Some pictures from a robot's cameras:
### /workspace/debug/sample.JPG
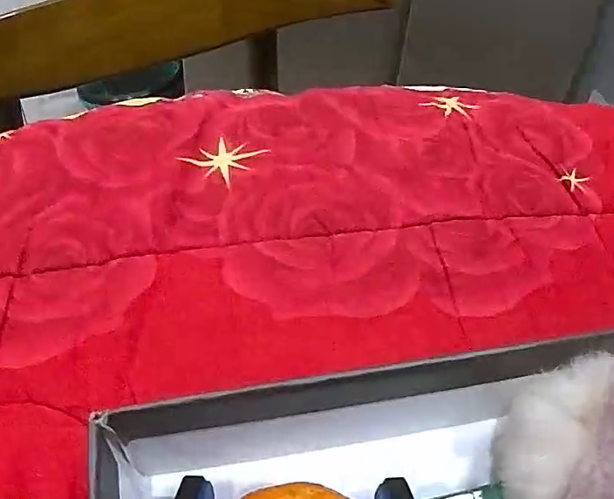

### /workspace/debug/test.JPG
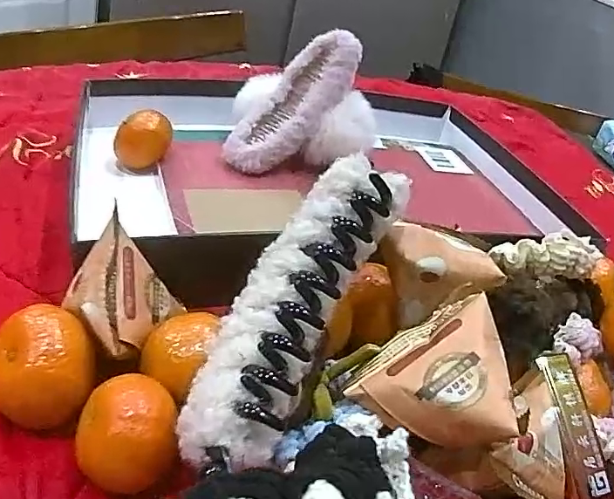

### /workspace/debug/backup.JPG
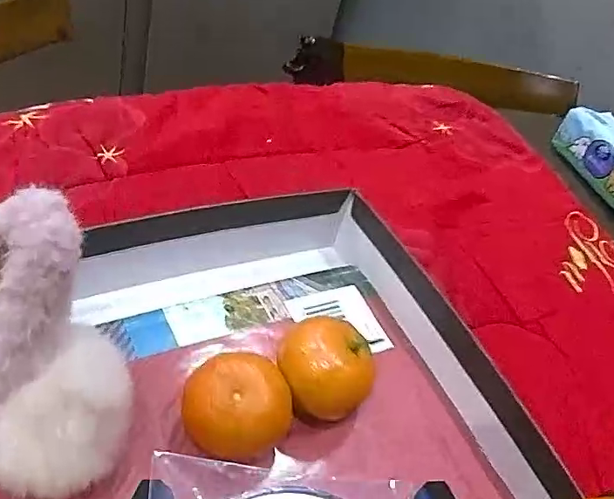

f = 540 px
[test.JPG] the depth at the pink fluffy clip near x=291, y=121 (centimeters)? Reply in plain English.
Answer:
33.6 cm or so.
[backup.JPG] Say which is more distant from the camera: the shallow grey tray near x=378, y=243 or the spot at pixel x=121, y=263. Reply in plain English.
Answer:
My answer is the shallow grey tray near x=378, y=243.
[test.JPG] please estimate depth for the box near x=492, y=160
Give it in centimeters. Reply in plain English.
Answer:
Maybe 41.6 cm.
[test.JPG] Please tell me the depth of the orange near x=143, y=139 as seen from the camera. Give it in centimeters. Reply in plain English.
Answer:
31.3 cm from the camera.
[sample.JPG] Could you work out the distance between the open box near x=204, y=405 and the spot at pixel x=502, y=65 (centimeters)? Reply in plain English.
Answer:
About 117.9 cm, straight-line.
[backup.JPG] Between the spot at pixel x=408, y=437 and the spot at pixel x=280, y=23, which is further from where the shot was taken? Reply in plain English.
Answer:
The spot at pixel x=280, y=23 is farther.
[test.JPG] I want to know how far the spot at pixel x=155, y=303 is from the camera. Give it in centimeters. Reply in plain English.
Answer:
Approximately 19.3 cm.
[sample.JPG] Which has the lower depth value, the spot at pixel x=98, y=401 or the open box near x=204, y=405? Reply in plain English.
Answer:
The open box near x=204, y=405 is in front.
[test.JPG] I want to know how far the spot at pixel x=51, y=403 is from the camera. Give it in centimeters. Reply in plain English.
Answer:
The spot at pixel x=51, y=403 sits about 15.7 cm away.
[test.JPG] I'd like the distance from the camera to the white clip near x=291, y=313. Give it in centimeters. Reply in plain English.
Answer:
It's roughly 16.2 cm from the lens.
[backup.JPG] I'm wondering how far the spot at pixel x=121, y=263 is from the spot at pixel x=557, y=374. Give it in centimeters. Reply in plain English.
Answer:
The distance is about 23.1 cm.
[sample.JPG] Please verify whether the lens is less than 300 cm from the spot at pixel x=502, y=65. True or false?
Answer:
True
